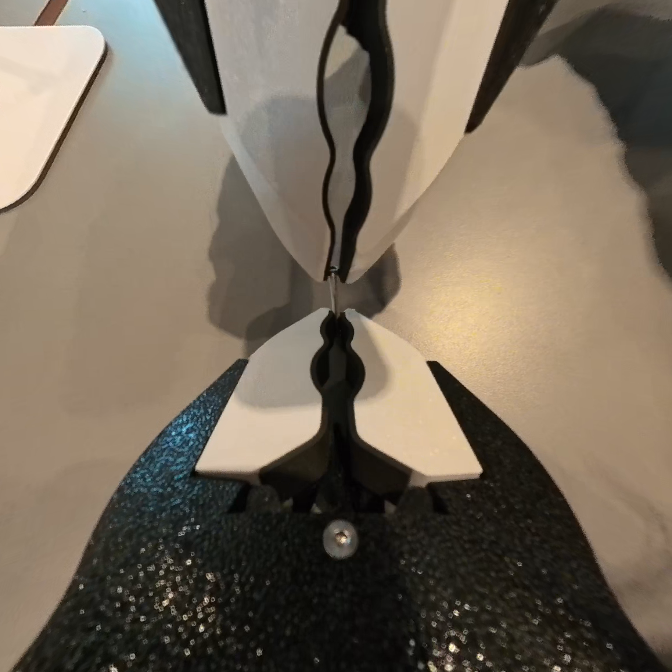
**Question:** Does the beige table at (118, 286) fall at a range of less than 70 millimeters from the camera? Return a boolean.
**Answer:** False

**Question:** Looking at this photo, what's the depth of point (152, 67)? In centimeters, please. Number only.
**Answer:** 21

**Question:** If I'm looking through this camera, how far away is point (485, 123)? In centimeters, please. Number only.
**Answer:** 17

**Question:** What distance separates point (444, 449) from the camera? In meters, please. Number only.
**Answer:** 0.07

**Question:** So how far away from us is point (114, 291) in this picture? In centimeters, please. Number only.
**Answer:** 17

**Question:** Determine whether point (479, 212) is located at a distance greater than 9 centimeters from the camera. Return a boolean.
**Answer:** True

